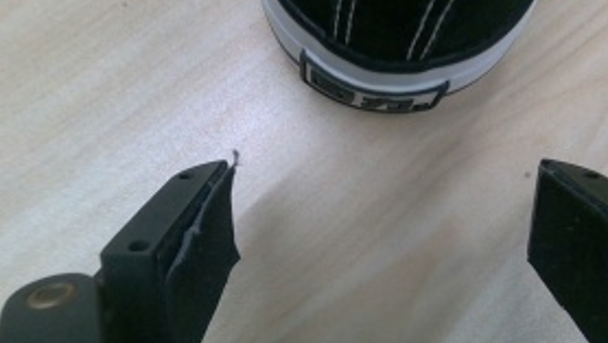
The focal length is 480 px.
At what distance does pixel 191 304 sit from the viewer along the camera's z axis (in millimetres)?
75

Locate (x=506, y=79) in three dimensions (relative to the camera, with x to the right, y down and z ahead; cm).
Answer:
(5.3, -2.4, 12.1)

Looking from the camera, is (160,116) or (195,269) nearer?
(195,269)

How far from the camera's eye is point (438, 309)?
117mm

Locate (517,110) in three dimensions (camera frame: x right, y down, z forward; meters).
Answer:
(0.056, -0.016, 0.120)

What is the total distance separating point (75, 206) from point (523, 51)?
124mm

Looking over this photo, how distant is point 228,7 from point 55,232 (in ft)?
0.24

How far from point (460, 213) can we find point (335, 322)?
0.04m

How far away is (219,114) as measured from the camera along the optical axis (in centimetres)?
12.3

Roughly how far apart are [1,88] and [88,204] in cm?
3.9

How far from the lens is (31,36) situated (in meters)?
0.13

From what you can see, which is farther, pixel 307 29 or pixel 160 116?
pixel 160 116

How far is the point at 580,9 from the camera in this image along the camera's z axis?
0.400 feet

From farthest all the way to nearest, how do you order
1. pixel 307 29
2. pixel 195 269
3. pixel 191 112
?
pixel 191 112 → pixel 307 29 → pixel 195 269

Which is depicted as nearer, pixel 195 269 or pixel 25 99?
pixel 195 269

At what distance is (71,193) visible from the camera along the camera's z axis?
0.12 m

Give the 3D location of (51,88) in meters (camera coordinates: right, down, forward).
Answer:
(-0.065, -0.022, 0.127)

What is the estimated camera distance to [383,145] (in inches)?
4.73

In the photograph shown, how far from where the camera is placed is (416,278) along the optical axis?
0.382ft

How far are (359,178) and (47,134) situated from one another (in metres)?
0.08

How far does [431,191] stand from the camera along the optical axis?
0.389ft

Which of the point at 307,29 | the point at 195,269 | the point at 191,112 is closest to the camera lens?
the point at 195,269

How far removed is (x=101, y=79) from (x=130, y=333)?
3.15 inches
